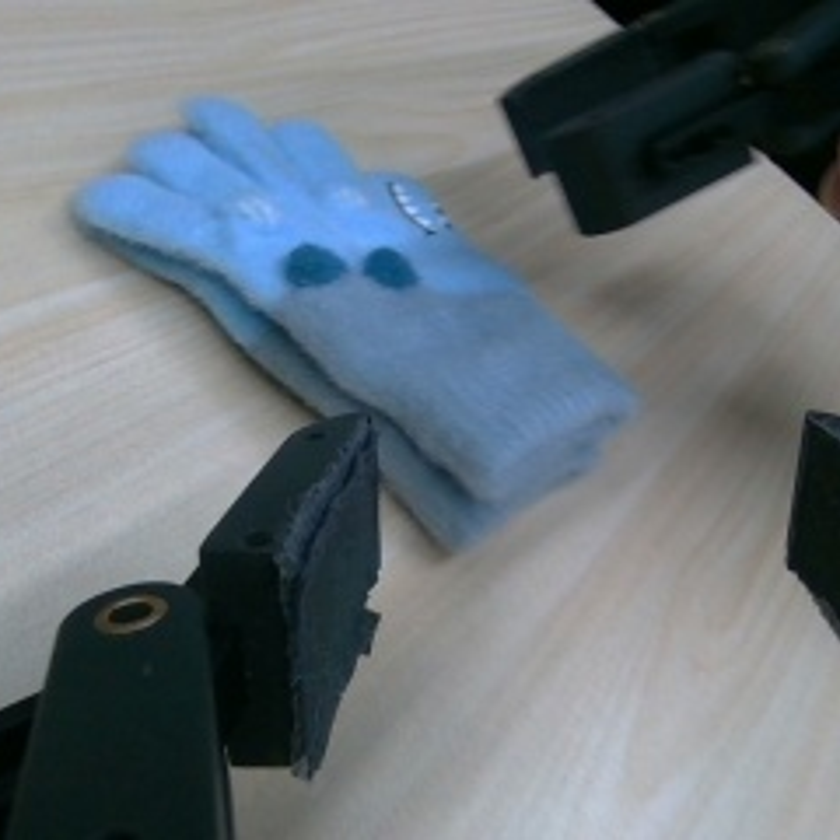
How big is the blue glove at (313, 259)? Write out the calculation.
Physical size ≈ 12.8 cm
Edges: (172, 134), (562, 480)
Apparent size = √((562 - 172)² + (480 - 134)²) = 521 px
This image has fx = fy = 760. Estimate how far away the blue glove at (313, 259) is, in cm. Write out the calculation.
Depth = focal length · physical size / apparent size = 760 · 12.8 / 521 = 18.7 cm
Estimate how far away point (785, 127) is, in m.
0.14
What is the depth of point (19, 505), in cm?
13.1
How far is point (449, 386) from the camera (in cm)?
16.2
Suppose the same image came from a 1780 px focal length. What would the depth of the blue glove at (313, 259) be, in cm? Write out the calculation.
Depth = focal length · physical size / apparent size = 1780 · 12.8 / 521 = 43.7 cm
